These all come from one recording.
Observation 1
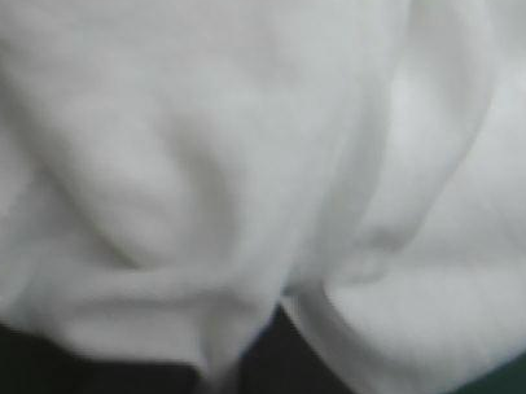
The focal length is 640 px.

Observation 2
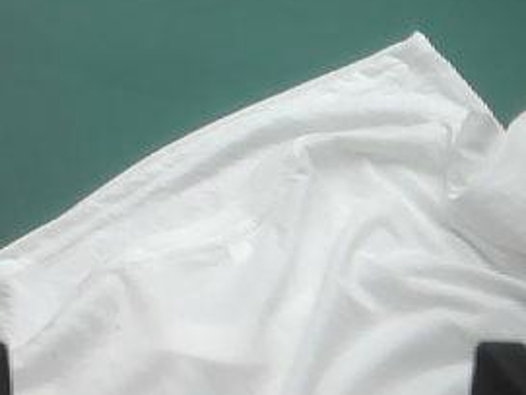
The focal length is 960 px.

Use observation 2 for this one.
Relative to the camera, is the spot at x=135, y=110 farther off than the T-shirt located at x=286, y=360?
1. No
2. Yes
2. Yes
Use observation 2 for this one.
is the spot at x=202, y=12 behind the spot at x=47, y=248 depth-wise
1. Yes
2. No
1. Yes
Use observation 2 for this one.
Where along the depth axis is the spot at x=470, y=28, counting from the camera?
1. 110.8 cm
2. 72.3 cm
2. 72.3 cm
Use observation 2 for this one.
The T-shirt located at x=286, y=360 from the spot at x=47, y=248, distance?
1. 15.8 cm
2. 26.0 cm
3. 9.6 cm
1. 15.8 cm
